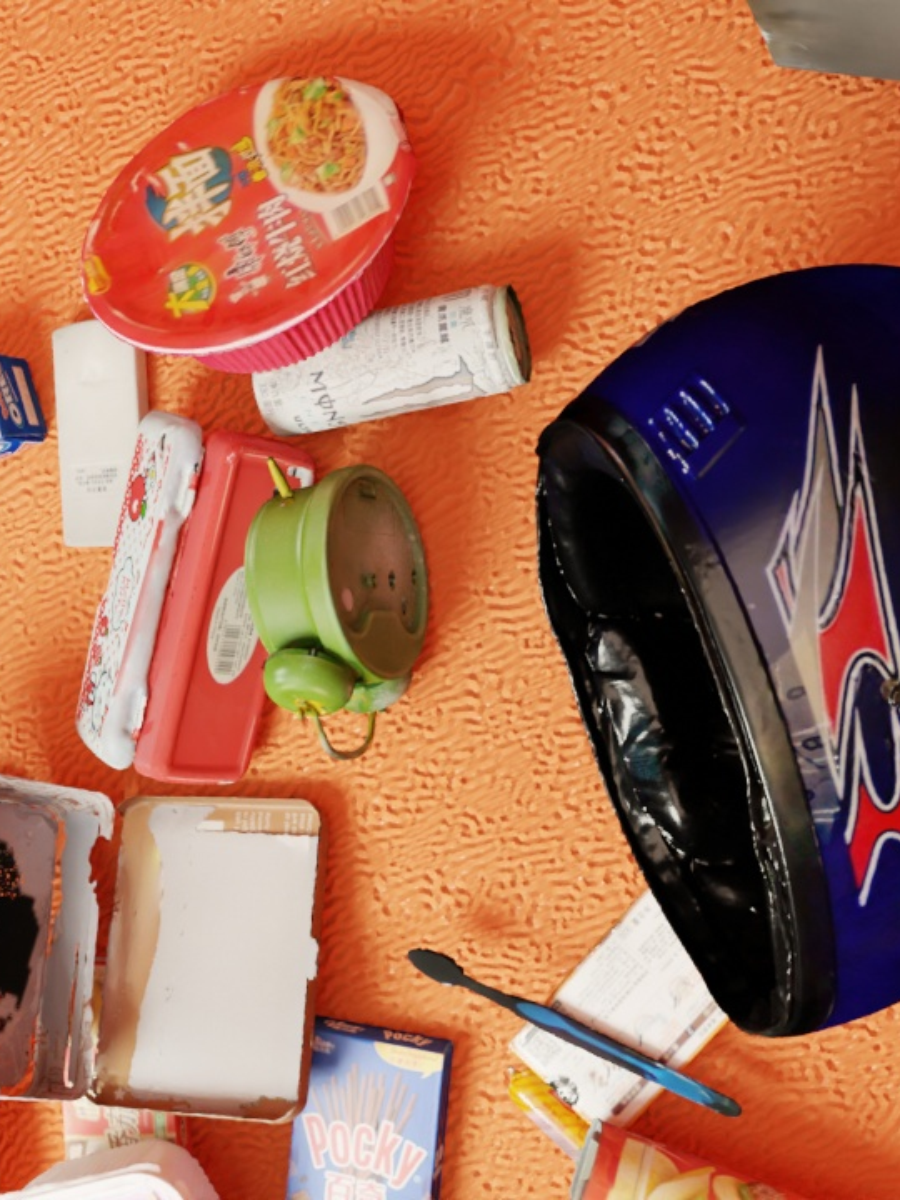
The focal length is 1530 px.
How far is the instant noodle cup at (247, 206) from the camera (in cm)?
82.8
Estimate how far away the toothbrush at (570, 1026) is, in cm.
80.8
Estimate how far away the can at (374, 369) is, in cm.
83.8
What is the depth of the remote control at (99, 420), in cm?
91.5
